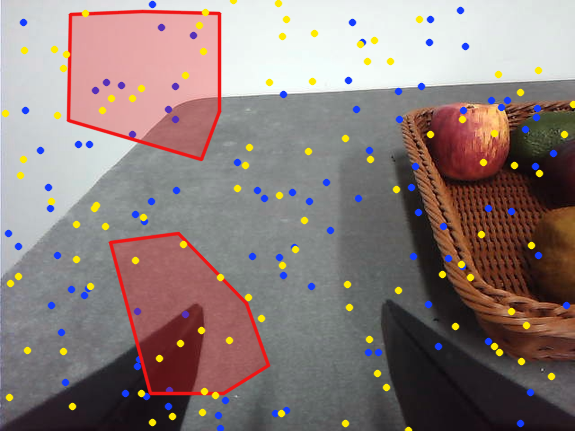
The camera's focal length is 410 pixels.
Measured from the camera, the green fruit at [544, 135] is 36.3 centimetres away.
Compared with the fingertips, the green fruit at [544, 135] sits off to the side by 22.0 centimetres to the right.
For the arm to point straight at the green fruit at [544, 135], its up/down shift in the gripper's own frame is 1.1 centimetres up.
